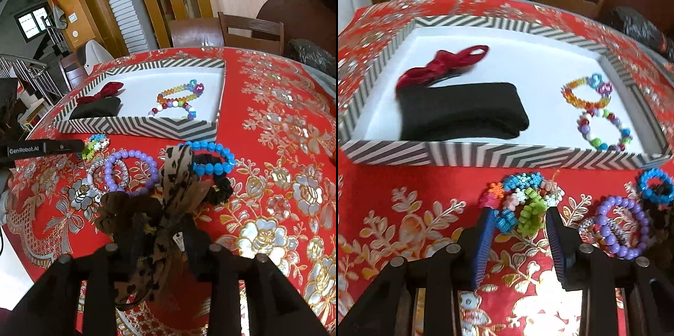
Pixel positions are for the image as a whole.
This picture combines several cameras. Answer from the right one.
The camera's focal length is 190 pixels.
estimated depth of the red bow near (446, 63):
0.17 m.
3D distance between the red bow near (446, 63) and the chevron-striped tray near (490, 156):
0.12 m.
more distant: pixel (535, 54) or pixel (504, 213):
Pixel (535, 54).
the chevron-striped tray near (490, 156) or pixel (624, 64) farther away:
Pixel (624, 64).
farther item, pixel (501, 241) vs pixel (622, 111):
Pixel (622, 111).
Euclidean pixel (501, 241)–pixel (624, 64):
0.44 m.
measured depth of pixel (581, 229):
0.13 m.
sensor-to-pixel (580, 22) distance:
0.40 m.
